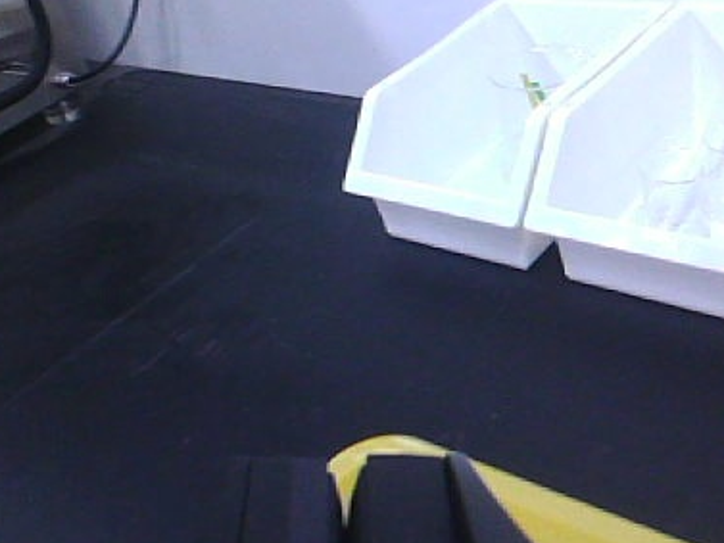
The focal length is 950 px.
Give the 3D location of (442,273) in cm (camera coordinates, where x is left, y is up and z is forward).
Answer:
(-5.9, -0.2, 69.9)

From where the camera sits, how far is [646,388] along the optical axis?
0.556m

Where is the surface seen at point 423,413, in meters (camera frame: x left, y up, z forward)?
(-0.037, -0.087, 0.579)

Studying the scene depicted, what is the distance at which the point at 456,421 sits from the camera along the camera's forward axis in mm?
566

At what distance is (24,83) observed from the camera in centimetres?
107.3

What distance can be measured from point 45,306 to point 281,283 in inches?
8.31

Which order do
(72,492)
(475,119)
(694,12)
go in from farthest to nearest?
(475,119) > (694,12) > (72,492)

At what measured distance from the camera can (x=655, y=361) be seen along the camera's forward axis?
0.572m

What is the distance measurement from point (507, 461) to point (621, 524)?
0.099 m

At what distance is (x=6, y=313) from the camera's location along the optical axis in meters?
0.794

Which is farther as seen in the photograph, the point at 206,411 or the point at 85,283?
the point at 85,283

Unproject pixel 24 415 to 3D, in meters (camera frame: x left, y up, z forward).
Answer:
(0.240, -0.103, 0.669)

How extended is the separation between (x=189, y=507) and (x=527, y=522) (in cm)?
21.3

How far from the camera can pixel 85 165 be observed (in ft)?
3.342

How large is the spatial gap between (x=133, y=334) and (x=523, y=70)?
396 millimetres

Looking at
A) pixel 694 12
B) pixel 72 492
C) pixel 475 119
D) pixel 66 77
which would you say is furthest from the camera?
pixel 66 77

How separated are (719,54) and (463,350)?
304mm

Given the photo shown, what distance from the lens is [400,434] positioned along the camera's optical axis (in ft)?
1.863

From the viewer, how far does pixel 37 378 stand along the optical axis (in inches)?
27.70

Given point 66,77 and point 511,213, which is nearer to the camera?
point 511,213

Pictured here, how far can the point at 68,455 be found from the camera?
0.622 m

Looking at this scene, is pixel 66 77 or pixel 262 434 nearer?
pixel 262 434

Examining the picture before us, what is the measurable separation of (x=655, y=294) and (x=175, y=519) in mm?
328
